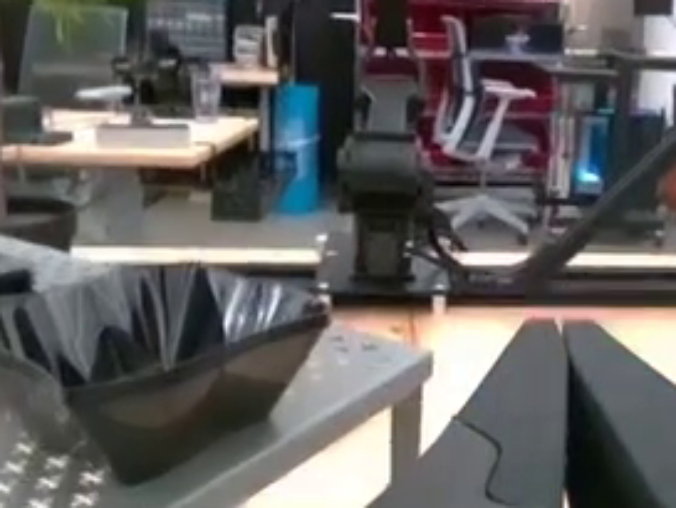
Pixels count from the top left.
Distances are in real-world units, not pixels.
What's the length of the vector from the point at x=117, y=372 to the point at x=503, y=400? About 0.24 m.
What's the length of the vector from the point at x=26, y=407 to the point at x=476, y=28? About 4.25 m.
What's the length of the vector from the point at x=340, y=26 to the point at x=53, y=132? About 2.66 m.
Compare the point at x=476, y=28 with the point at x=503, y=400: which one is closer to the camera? The point at x=503, y=400.
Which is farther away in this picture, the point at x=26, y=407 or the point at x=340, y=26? The point at x=340, y=26.
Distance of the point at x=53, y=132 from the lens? About 2.17 m.
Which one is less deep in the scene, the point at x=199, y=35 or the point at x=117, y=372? The point at x=117, y=372.
